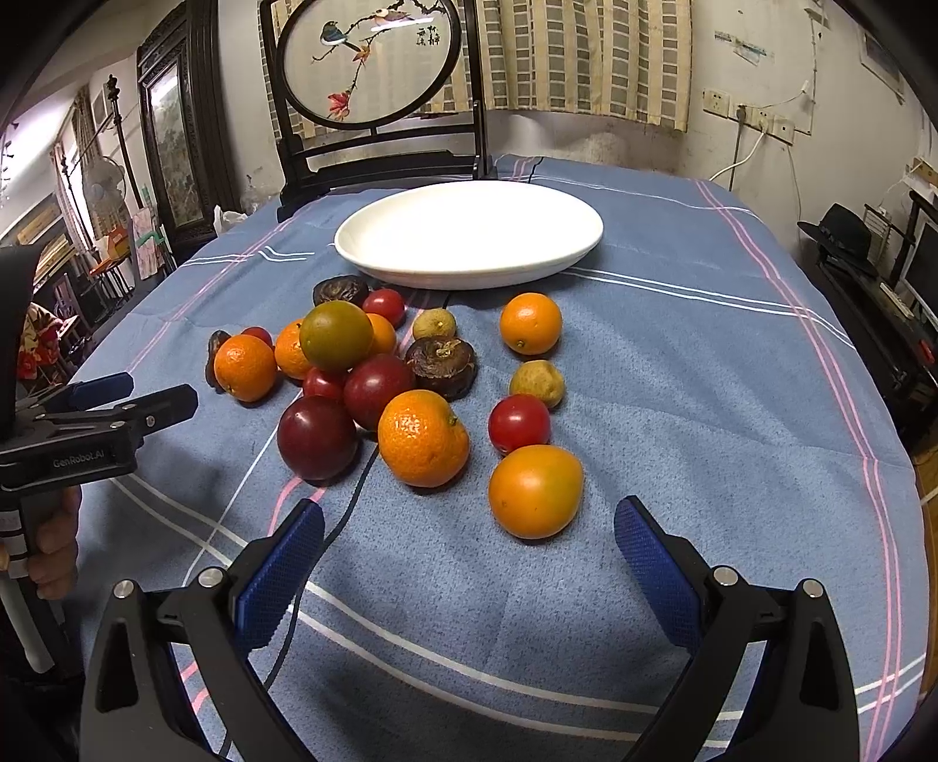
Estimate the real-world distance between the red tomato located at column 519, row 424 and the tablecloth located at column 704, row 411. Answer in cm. Estimated: 12 cm.
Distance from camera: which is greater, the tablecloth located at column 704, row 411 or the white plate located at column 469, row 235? My answer is the white plate.
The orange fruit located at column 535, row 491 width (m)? I'd put it at 0.04 m.
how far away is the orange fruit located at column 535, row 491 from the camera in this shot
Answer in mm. 128 mm or so.
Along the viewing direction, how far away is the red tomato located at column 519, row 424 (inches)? It's 6 in away.
